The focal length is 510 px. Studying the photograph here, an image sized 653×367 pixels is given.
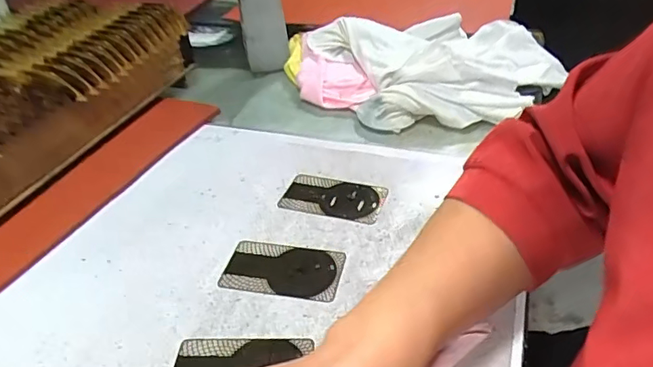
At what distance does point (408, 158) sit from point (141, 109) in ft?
0.985

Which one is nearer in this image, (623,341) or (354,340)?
(623,341)

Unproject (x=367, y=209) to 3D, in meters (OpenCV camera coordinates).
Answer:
(0.034, 0.022, 0.428)

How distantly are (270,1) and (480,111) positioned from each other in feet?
1.017

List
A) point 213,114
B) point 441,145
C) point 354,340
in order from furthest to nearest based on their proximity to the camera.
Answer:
point 213,114, point 441,145, point 354,340

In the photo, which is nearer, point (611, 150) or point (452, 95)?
point (611, 150)

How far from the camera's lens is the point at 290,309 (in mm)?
350

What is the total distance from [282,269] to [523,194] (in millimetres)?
182

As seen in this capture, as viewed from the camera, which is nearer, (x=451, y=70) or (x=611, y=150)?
(x=611, y=150)

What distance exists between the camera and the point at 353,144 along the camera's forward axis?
50.9 centimetres

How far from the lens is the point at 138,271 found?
390 mm

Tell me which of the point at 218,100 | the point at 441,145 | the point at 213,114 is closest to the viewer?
the point at 441,145

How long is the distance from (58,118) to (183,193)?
0.144 meters

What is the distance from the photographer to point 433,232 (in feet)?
0.991

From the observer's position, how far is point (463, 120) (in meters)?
0.520

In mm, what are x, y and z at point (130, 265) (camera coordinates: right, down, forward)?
(-151, 63, 396)

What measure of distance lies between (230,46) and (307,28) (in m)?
0.145

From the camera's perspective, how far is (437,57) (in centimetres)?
51.2

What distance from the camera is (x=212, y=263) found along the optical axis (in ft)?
1.276

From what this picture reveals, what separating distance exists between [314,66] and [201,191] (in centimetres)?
22.9

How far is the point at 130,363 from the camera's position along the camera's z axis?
327mm

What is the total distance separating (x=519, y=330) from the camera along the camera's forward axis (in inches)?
12.55

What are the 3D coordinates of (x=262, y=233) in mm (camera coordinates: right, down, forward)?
(-52, 41, 415)
